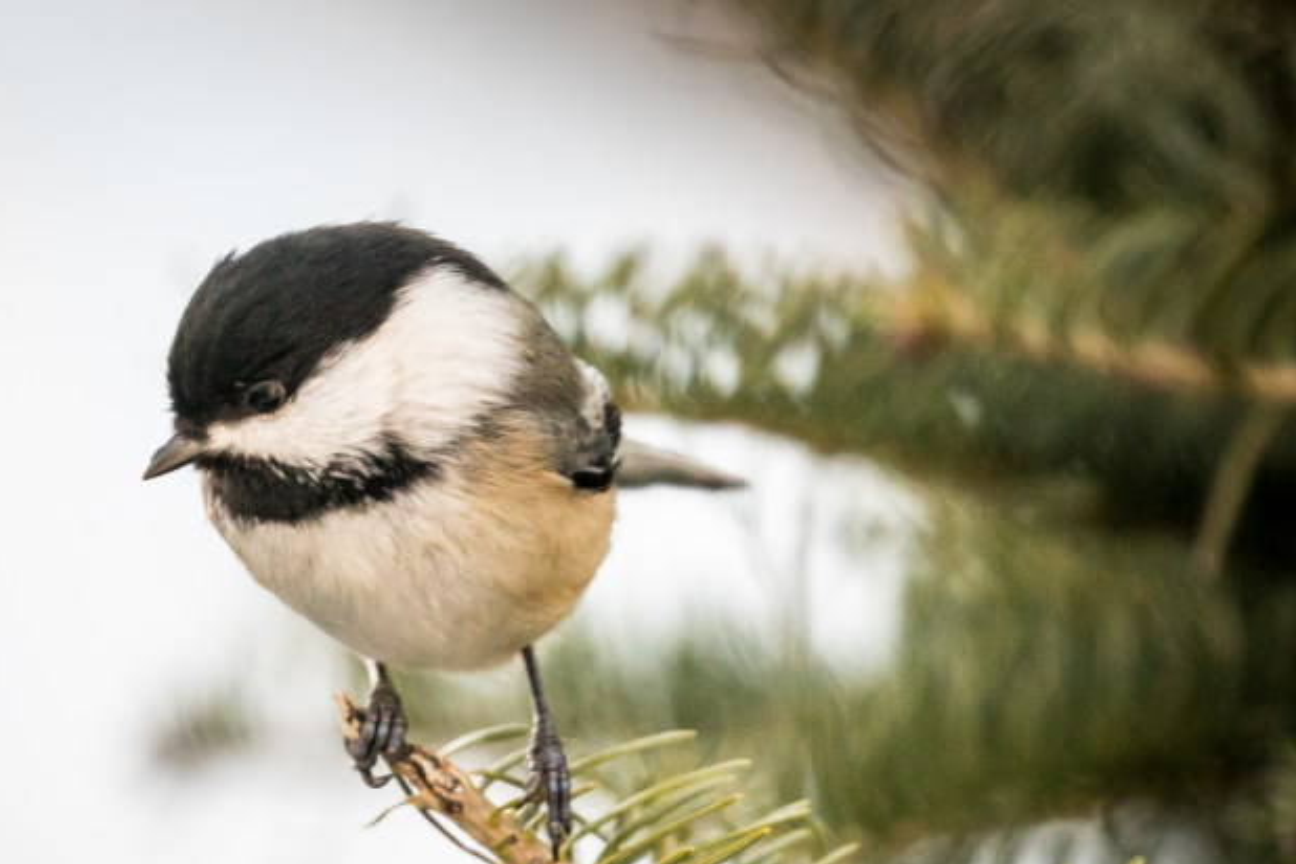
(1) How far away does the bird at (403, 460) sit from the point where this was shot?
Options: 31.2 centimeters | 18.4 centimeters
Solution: 31.2 centimeters
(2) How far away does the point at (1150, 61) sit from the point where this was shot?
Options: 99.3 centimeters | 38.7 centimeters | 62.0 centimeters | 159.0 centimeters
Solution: 38.7 centimeters
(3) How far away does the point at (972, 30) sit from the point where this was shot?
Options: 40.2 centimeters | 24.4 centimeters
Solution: 40.2 centimeters
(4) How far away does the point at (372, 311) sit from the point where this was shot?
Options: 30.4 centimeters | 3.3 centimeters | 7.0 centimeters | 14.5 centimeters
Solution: 30.4 centimeters
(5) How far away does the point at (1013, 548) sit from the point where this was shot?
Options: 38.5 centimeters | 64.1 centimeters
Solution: 38.5 centimeters
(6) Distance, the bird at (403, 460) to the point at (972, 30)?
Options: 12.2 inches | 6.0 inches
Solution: 6.0 inches
